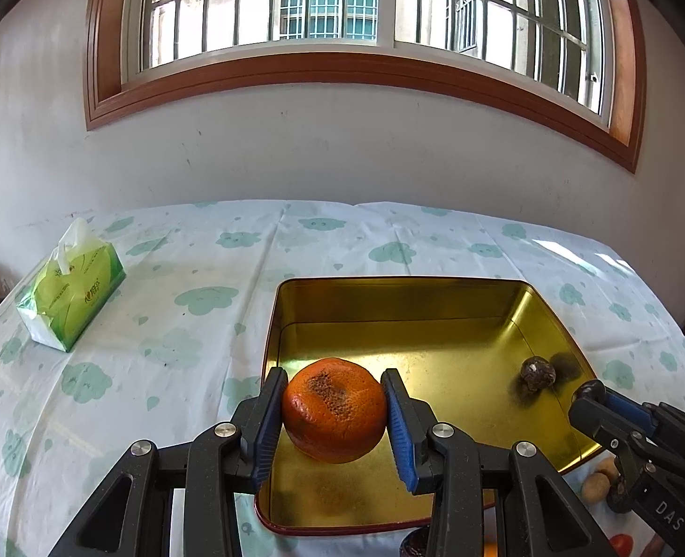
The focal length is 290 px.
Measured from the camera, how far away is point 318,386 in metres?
0.096

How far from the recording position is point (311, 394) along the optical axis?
0.093 m

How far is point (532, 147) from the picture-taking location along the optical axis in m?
0.508

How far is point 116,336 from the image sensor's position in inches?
8.48

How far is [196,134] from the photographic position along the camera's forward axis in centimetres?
52.2

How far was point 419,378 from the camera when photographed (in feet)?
0.682

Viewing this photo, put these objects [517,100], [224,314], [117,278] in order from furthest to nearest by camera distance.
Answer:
1. [517,100]
2. [117,278]
3. [224,314]

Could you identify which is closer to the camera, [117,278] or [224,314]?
[224,314]

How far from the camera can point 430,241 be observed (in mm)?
395

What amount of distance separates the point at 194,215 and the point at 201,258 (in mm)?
151

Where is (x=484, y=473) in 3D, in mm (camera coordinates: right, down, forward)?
(40, 52, 59)

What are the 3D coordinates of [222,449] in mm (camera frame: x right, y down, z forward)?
(-33, 47, 64)

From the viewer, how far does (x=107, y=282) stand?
9.99 inches

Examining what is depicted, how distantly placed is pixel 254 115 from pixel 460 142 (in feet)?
1.408

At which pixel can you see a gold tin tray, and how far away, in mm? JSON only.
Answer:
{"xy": [401, 300], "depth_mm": 243}

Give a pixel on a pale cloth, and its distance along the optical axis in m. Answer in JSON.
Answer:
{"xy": [166, 339], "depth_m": 0.222}

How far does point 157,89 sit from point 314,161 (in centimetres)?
41.3

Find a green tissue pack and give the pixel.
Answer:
(70, 297)

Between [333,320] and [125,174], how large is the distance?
70.9 cm

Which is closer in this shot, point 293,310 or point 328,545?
point 328,545
